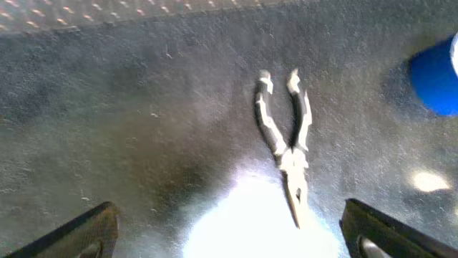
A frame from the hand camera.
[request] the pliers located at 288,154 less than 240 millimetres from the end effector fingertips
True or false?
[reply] true
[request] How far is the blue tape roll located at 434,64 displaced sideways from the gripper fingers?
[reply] right by 228 millimetres
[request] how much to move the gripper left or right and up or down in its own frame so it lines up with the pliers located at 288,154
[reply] right by 60 millimetres, down by 60 millimetres
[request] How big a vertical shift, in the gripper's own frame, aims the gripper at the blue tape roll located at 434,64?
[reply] up by 24 millimetres
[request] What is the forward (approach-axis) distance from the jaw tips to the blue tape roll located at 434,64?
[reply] ~215 millimetres
